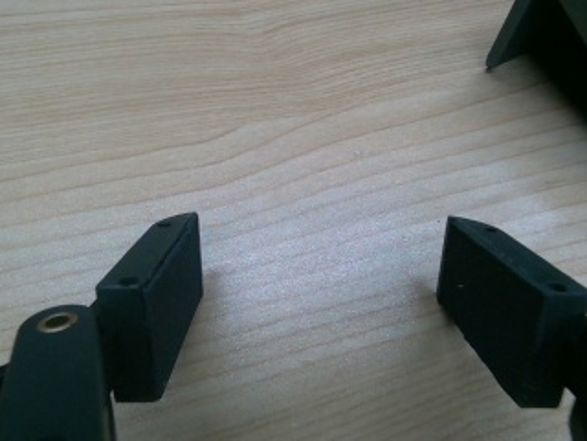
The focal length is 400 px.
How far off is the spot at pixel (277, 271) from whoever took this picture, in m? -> The camera is 0.113 metres from the spot at pixel (277, 271).
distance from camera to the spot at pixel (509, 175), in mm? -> I'd estimate 132 millimetres.
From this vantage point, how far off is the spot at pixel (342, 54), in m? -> The spot at pixel (342, 54) sits about 0.157 metres away.
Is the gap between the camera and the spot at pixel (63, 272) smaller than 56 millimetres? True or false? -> false
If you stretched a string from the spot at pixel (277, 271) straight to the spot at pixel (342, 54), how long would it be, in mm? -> approx 94 millimetres
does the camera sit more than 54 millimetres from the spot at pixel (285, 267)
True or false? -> true
